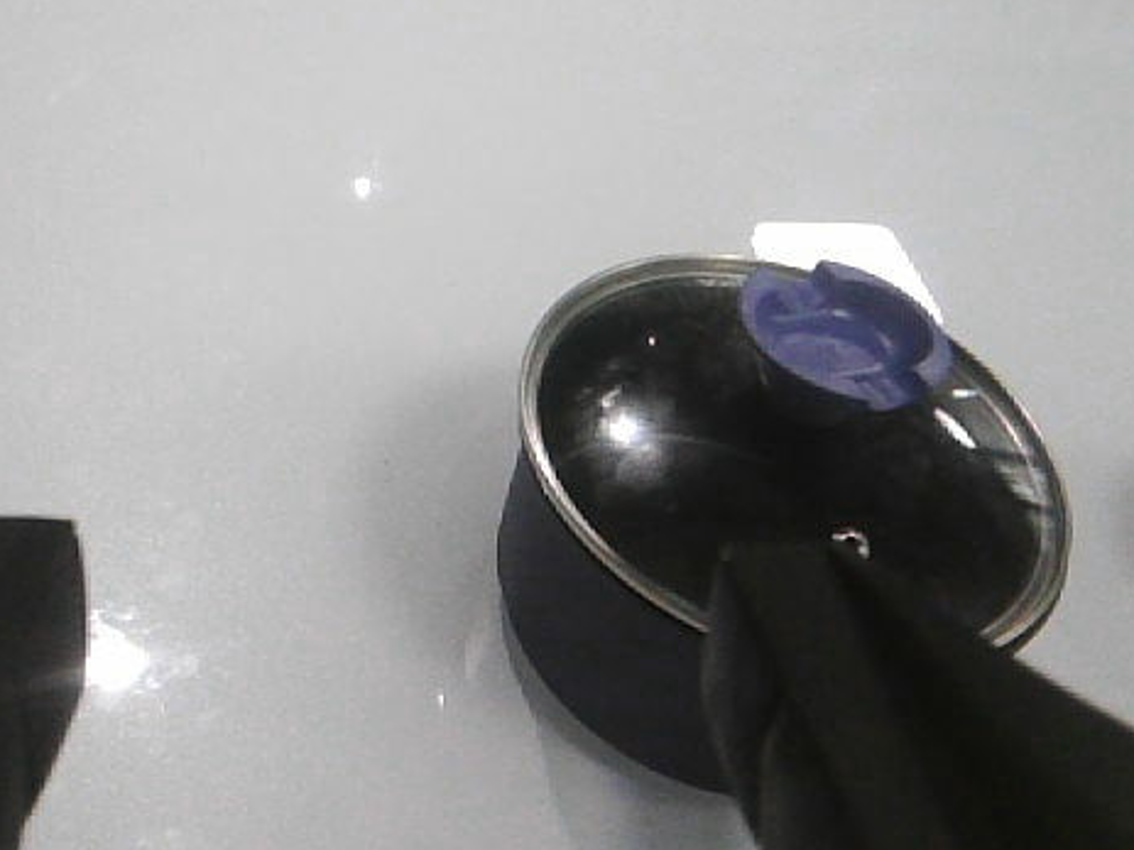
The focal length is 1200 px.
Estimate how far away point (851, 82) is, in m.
0.735
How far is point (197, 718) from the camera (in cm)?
38.6
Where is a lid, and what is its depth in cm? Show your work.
Location: (716, 402)
Endpoints: (524, 431), (1050, 461)
Size in the image = √((1050 - 524)² + (461 - 431)²) = 527 px
Actual size ≈ 17.1 cm
Distance from the camera = focal length × actual size / size in the image = 1200 × 17.1 / 527 = 38.9 cm
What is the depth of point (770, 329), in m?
0.353
